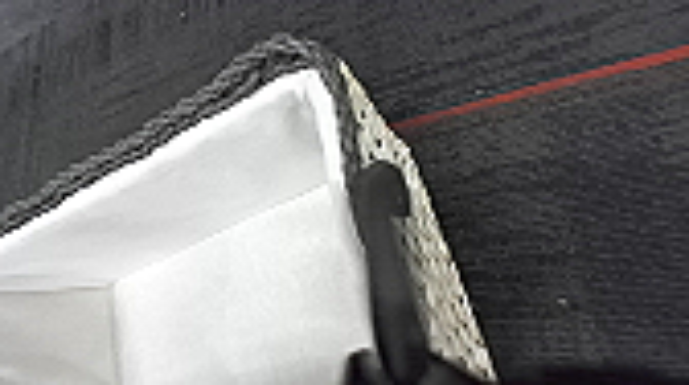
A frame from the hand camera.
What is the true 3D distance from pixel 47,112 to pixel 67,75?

about 7.1 centimetres

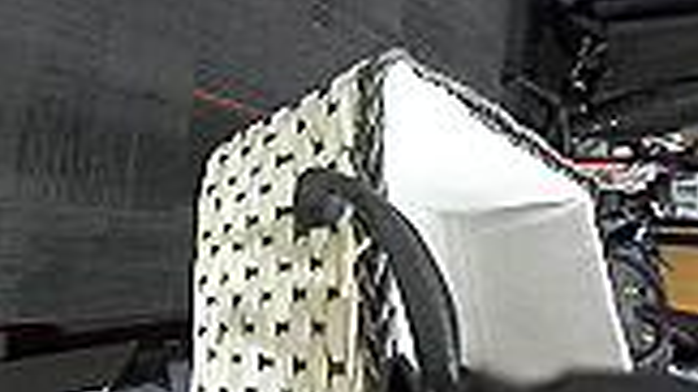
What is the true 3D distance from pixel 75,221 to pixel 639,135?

about 171.0 centimetres

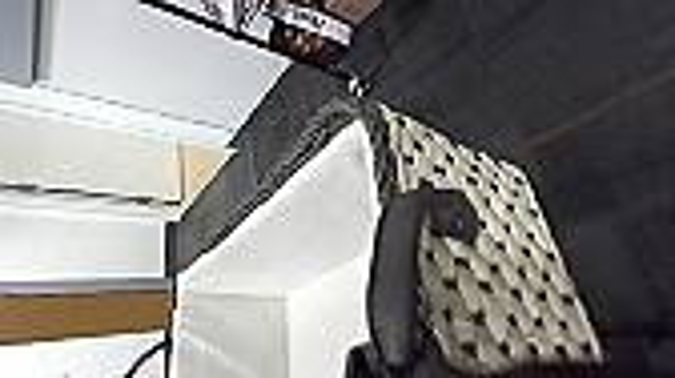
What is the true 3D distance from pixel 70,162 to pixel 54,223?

about 50.7 centimetres

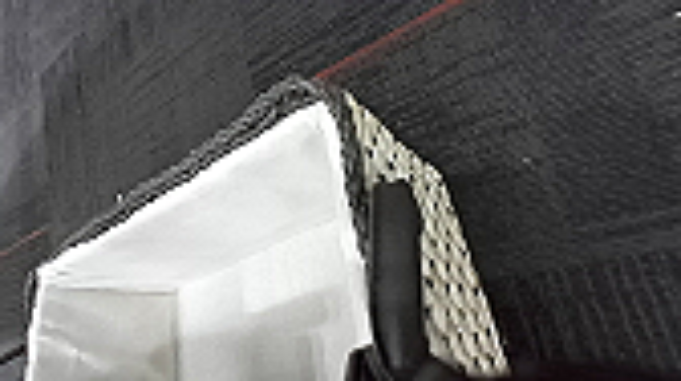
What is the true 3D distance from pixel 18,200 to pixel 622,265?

about 114.9 centimetres

